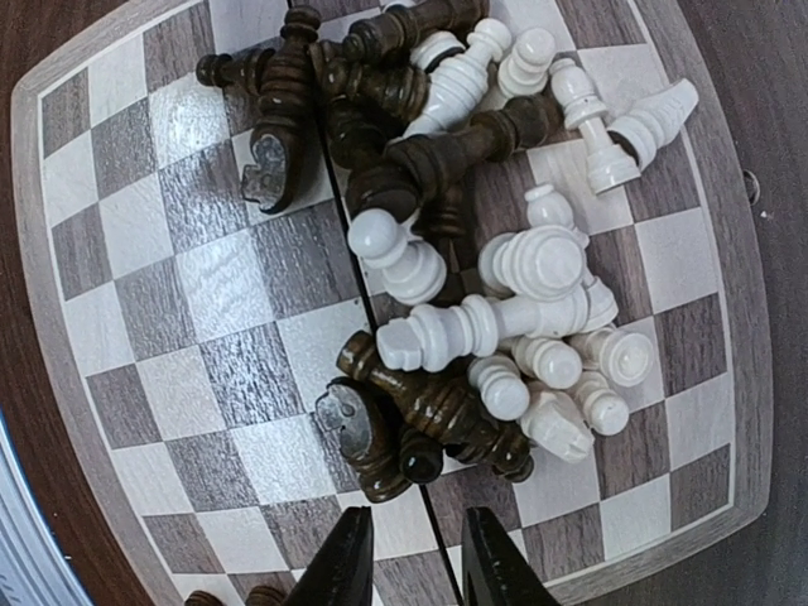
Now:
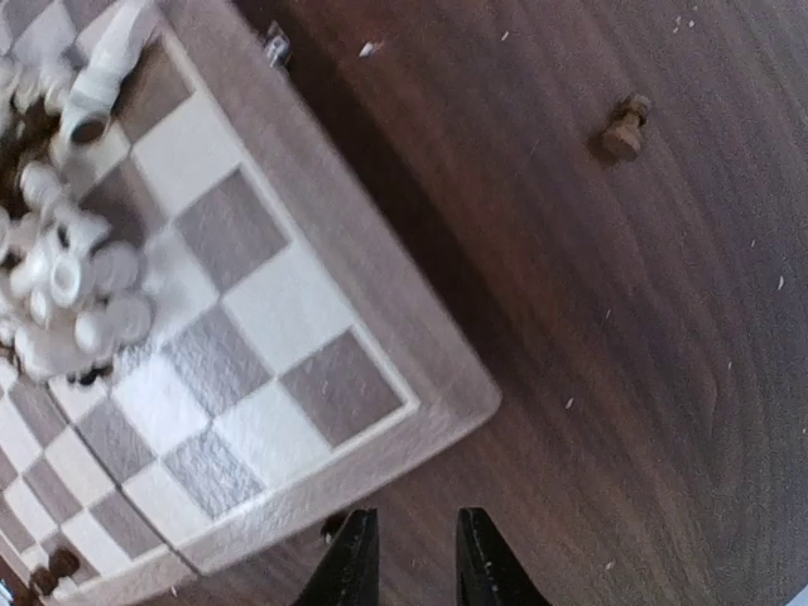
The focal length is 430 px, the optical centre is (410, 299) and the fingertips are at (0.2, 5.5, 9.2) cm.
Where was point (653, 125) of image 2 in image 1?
out of view
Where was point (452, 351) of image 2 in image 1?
[763, 473]
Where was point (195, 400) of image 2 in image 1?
[597, 481]
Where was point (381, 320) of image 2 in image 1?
[744, 443]
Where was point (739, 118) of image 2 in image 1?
out of view
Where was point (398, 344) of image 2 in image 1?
[743, 462]
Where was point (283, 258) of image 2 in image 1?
[716, 380]
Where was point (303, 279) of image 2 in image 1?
[721, 400]
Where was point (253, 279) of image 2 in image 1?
[691, 390]
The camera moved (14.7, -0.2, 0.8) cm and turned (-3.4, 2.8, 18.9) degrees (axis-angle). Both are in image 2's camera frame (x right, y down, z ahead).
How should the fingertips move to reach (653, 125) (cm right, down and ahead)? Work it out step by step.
Match in image 1: out of view, so can't triangulate
Depth ~ 15.0 cm
Right of the camera ~ 10.2 cm
Down from the camera ~ -7.3 cm
From the fingertips = (right, down, depth) - fingertips = (10.2, -7.3, 15.0) - (0.2, 5.5, 9.2) = (10.0, -12.8, 5.8) cm
Between the fingers? no
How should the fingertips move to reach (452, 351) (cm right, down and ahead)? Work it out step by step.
Match in image 1: (763, 473)
Lens distortion: too large to triangulate
Depth ~ 13.2 cm
Right of the camera = (x - centre x) * depth / focal length = (452 - 410) * 13.2 / 430 = 1.3 cm
Down from the camera = (y - centre y) * depth / focal length = (351 - 299) * 13.2 / 430 = 1.6 cm
From the fingertips = (right, down, depth) - fingertips = (1.3, 1.6, 13.2) - (0.2, 5.5, 9.2) = (1.1, -3.9, 4.0) cm
Between the fingers? no
